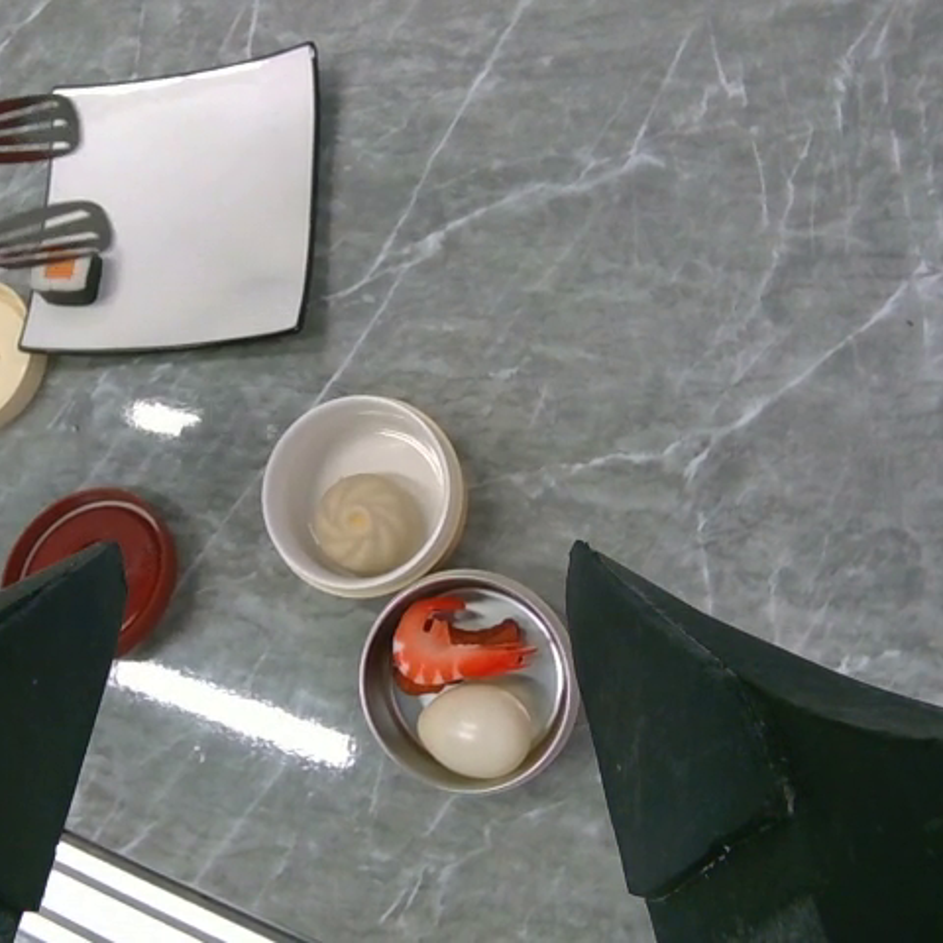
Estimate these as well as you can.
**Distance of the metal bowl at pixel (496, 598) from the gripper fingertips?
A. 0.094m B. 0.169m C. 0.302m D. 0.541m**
C

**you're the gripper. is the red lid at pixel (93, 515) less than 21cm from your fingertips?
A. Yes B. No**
B

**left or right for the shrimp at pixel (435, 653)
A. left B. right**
B

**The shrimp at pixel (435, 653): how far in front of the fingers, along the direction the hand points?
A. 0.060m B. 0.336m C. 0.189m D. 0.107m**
D

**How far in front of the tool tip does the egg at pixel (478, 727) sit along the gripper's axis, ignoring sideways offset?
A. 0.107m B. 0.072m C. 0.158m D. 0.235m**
B

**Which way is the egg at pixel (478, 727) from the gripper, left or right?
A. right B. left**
A

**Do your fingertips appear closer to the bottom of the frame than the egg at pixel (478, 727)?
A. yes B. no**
B

